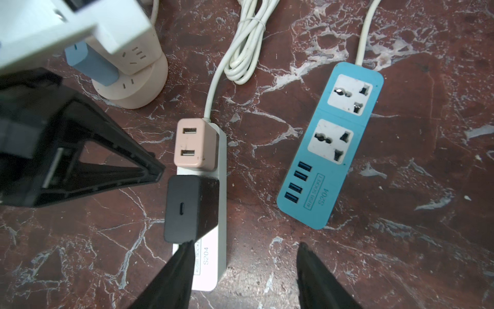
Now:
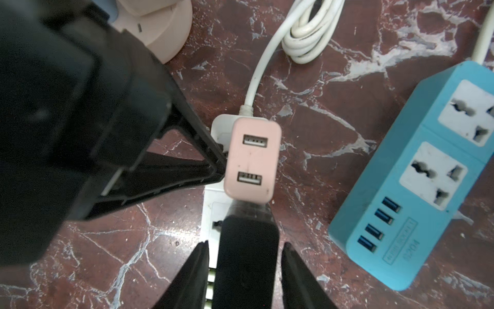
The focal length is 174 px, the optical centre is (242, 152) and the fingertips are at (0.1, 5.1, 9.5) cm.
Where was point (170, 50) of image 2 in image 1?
[153, 92]
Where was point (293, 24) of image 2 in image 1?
[228, 60]
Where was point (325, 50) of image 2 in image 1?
[257, 72]
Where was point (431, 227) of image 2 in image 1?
[335, 177]
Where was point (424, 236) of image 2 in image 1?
[331, 185]
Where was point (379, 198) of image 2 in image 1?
[296, 163]
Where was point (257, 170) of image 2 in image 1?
[191, 147]
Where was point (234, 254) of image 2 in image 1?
[172, 197]
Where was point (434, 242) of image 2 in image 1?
[339, 188]
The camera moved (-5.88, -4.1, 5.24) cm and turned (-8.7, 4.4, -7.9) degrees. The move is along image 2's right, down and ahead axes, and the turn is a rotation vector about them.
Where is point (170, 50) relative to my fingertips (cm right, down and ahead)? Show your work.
Match in image 1: (153, 92)
Lens distortion: small
Without the rotation = (153, 92) rotated by (8.7, -4.4, 7.9) degrees = (140, 43)
Disparity in x = 140 - 170 = -30 px
Pixels from centre = 140 - 242 = -102 px
Depth = (focal length * move right - pixels from centre * move ahead) / disparity = (174 * (-5.88) - (-102) * 5.24) / (-30) = (-1023.12 - (-534.48)) / (-30) = -488.64 / (-30) = 16.3 cm
Right of the camera ~ -6.8 cm
Down from the camera ~ -8.9 cm
Offset = (right, down, depth) - fingertips = (-6.8, -8.9, 16.3) - (0.1, 5.1, 9.5) = (-6.9, -14.0, 6.8) cm
If I closed now, would that point be between the fingertips? no
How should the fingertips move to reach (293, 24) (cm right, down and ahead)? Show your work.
Match in image 1: (228, 60)
Lens distortion: small
Without the rotation = (228, 60) rotated by (8.7, -4.4, 7.9) degrees = (229, 20)
Disparity in x = 229 - 293 = -64 px
Pixels from centre = 229 - 242 = -13 px
Depth = (focal length * move right - pixels from centre * move ahead) / disparity = (174 * (-5.88) - (-13) * 5.24) / (-64) = (-1023.12 - (-68.12)) / (-64) = -955 / (-64) = 14.9 cm
Right of the camera ~ 4.3 cm
Down from the camera ~ -10.2 cm
Offset = (right, down, depth) - fingertips = (4.3, -10.2, 14.9) - (0.1, 5.1, 9.5) = (4.2, -15.3, 5.4) cm
If I closed now, would that point be between the fingertips? no
